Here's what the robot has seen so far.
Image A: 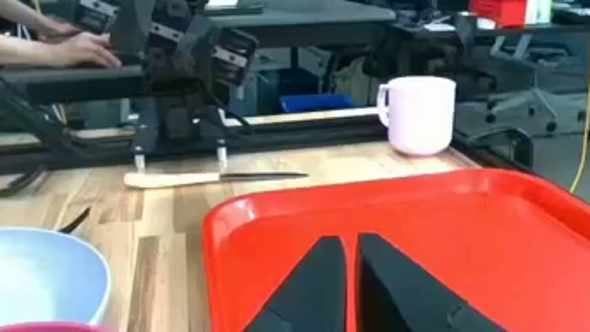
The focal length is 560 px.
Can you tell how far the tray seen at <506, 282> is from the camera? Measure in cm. Depth: 44.1 cm.
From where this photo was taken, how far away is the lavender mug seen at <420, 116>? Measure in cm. Depth: 73.0 cm.
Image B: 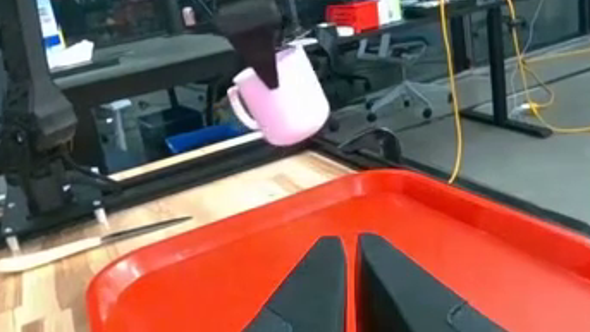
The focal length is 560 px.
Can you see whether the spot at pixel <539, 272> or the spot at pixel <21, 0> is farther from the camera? The spot at pixel <21, 0>, by depth.
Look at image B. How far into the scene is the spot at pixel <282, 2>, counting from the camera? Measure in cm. 55.4 cm from the camera.
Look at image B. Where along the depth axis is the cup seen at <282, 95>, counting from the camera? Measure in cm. I'd say 59.7 cm.
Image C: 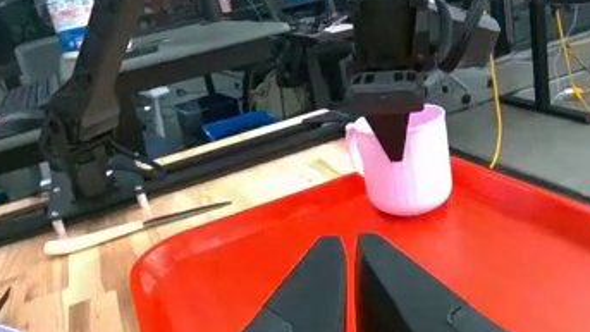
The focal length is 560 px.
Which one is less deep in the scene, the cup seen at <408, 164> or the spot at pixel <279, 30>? The nearer one is the cup seen at <408, 164>.
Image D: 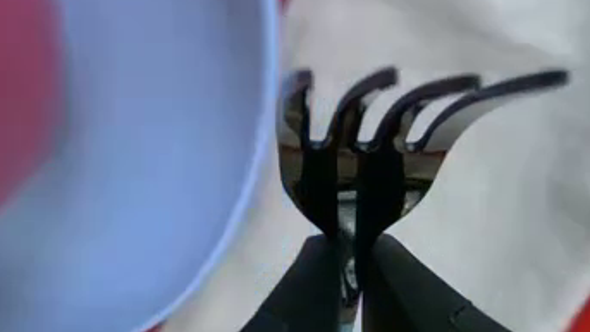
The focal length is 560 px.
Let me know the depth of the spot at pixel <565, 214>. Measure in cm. Roughly 15.8 cm from the viewpoint.
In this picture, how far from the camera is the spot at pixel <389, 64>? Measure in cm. Estimated at 16.8 cm.
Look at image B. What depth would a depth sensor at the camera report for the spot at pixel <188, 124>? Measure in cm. Roughly 377.1 cm.
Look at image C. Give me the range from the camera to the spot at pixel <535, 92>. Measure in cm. 355.8 cm.
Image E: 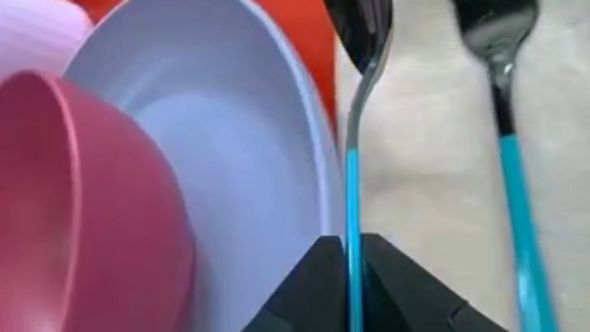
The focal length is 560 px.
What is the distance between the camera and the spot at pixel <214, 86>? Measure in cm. I'd say 26.7 cm.
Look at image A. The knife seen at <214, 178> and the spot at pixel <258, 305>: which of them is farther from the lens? The knife seen at <214, 178> is the more distant one.
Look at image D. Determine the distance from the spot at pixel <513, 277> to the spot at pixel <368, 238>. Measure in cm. Around 8.9 cm, point to point.
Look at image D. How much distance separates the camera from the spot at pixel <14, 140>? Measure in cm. It's about 14.9 cm away.
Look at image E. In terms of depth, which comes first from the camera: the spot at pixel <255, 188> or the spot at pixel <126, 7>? Going with the spot at pixel <255, 188>.
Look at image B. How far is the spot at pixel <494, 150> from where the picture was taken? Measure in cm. The spot at pixel <494, 150> sits about 333.2 cm away.
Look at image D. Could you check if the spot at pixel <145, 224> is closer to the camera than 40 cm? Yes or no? yes
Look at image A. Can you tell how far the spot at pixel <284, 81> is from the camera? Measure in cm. I'd estimate 387.7 cm.
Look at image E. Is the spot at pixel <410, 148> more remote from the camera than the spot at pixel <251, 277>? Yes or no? no
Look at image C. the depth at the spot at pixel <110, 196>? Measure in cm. About 73.4 cm.
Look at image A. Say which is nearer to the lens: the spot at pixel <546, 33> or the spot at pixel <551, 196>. The nearer one is the spot at pixel <551, 196>.
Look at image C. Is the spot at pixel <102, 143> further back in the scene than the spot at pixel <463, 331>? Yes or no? yes
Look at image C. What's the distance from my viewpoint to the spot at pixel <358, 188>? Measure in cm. Roughly 61.5 cm.
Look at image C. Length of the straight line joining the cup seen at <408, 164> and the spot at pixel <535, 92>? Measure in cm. Just about 339.6 cm.
